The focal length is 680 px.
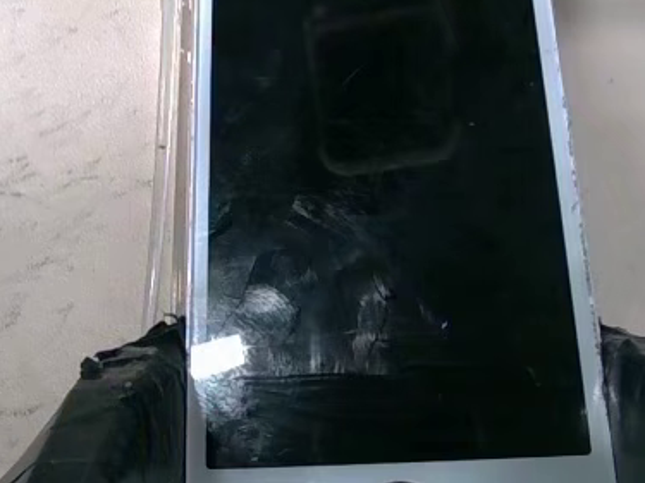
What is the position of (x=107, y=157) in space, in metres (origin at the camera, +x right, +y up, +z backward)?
(-0.036, 0.014, -0.116)

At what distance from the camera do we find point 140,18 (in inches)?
4.88

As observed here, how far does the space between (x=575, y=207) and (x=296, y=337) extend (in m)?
0.043

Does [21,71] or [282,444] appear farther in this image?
[21,71]

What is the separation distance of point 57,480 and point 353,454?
3.7cm

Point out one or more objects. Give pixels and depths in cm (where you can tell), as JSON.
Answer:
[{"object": "white smartphone", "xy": [391, 253], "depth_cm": 9.5}, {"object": "clear plastic phone case", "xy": [169, 145]}]

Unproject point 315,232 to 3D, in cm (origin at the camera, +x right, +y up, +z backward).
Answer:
(-0.1, 0.1, -9.6)

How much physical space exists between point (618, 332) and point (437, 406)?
0.096 feet

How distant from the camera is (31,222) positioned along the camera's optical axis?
4.45 inches

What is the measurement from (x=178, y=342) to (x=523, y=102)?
2.39 inches

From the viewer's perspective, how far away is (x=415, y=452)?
85 millimetres

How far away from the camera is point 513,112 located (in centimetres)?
10.0

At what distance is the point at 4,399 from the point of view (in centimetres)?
10.4

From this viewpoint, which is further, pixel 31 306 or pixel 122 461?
pixel 31 306

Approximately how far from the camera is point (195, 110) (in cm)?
10.4

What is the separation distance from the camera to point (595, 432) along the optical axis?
8.5cm

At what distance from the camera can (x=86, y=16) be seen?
12.5 cm

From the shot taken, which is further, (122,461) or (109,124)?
(109,124)
